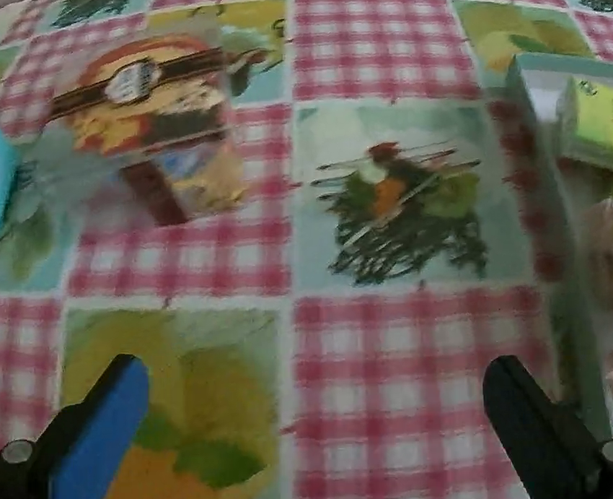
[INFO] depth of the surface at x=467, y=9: 30 cm
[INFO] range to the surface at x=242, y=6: 31 cm
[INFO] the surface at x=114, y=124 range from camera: 18 cm
